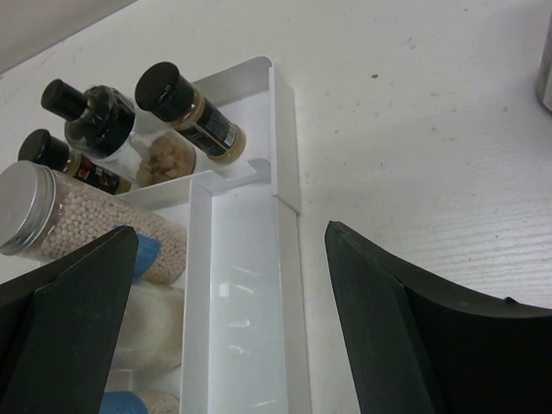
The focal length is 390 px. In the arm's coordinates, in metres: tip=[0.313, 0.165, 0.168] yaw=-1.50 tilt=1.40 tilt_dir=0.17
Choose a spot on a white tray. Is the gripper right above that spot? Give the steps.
White tray: at (244, 338)
Where the gripper would land: (346, 300)
Gap right in the picture: about -0.080 m
Gap up in the picture: about -0.018 m
Picture right, in the arm's axes = (cos(yaw), sin(yaw)) = (cos(-1.50), sin(-1.50)) = (0.071, -0.997)
Picture up, in the arm's axes = (-sin(yaw), cos(yaw)) = (0.997, 0.071)
Move = gap right * picture right + gap up * picture up = -0.080 * (0.071, -0.997) + (-0.018) * (0.997, 0.071) = (-0.024, 0.078) m
Goal = tip + move = (0.313, 0.165) + (-0.024, 0.078) = (0.289, 0.243) m
Distance to move = sqrt((-0.024)^2 + 0.078^2) = 0.082 m
Lined up (within 0.02 m)? 0.082 >= 0.02, so no
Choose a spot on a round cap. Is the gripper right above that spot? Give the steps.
Round cap: at (17, 208)
Where the gripper would land: (346, 300)
Gap right in the picture: about -0.141 m
Gap up in the picture: about 0.042 m
Picture right, in the arm's axes = (cos(yaw), sin(yaw)) = (cos(-1.50), sin(-1.50)) = (0.071, -0.997)
Picture up, in the arm's axes = (-sin(yaw), cos(yaw)) = (0.997, 0.071)
Move = gap right * picture right + gap up * picture up = -0.141 * (0.071, -0.997) + 0.042 * (0.997, 0.071) = (0.032, 0.144) m
Goal = tip + move = (0.313, 0.165) + (0.032, 0.144) = (0.345, 0.309) m
Distance to move = sqrt(0.032^2 + 0.144^2) = 0.148 m
Lined up (within 0.02 m)? 0.148 >= 0.02, so no
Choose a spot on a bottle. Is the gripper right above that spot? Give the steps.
Bottle: at (164, 92)
Where the gripper would land: (346, 300)
Gap right in the picture: about -0.078 m
Gap up in the picture: about 0.135 m
Picture right, in the arm's axes = (cos(yaw), sin(yaw)) = (cos(-1.50), sin(-1.50)) = (0.071, -0.997)
Picture up, in the arm's axes = (-sin(yaw), cos(yaw)) = (0.997, 0.071)
Move = gap right * picture right + gap up * picture up = -0.078 * (0.071, -0.997) + 0.135 * (0.997, 0.071) = (0.129, 0.087) m
Goal = tip + move = (0.313, 0.165) + (0.129, 0.087) = (0.442, 0.252) m
Distance to move = sqrt(0.129^2 + 0.087^2) = 0.156 m
Lined up (within 0.02 m)? 0.156 >= 0.02, so no
